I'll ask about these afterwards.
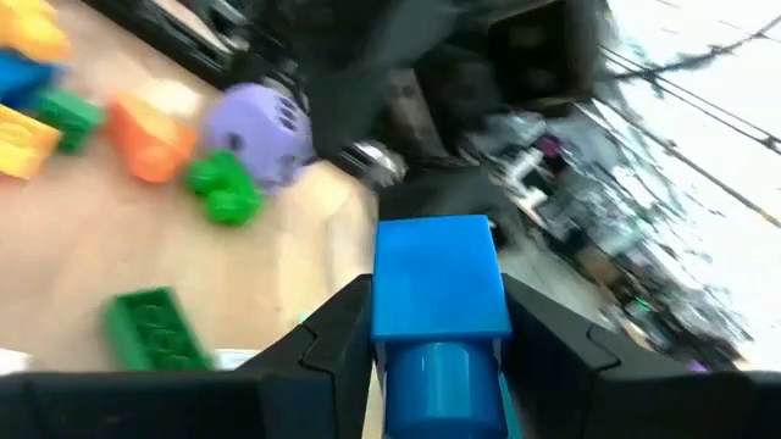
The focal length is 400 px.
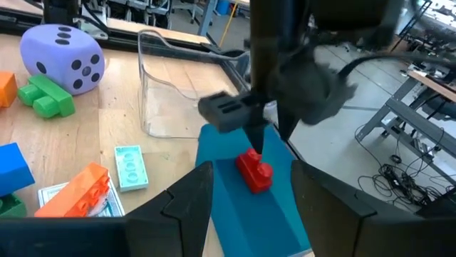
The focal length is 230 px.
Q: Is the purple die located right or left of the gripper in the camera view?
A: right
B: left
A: B
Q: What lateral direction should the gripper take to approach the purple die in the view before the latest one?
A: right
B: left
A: B
